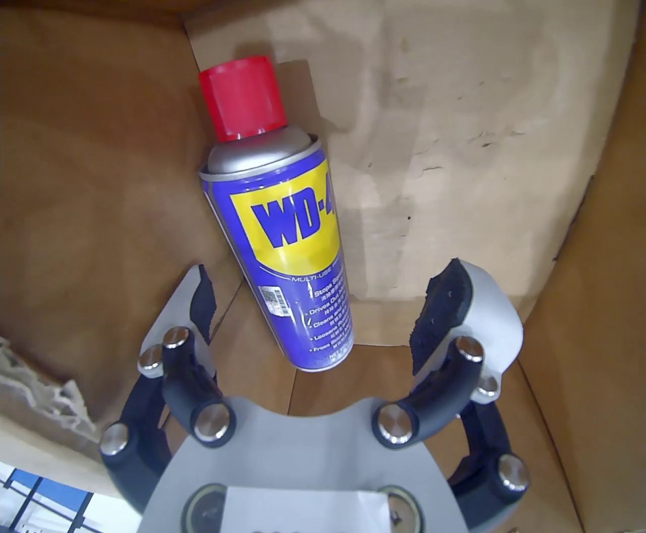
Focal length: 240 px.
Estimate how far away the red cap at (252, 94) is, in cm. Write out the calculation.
True size ≈ 3.1 cm
Opposite edges: (208, 108), (278, 87)
Size in the image = √((278 - 208)² + (108 - 87)²) = 73 px
Depth = focal length · true size / size in the image = 240 · 3.1 / 73 = 10.2 cm
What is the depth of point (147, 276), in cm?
9.7
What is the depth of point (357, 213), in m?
0.169
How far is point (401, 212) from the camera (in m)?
0.163
